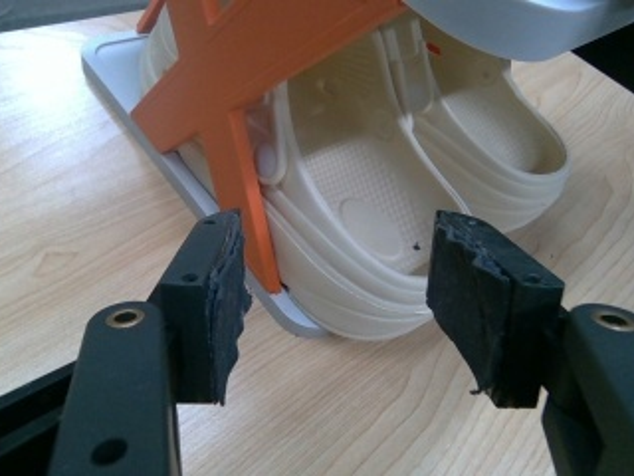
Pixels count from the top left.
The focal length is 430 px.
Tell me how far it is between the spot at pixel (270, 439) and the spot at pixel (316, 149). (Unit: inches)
~5.8 inches

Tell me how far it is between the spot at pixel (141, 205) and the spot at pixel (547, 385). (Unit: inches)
~8.5 inches

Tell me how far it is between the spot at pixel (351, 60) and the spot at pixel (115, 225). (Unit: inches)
~6.2 inches

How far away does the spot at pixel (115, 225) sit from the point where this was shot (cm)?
~22.3 centimeters

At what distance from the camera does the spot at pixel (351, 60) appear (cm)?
~24.3 centimeters

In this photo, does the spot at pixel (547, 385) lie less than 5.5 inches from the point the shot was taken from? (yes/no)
yes

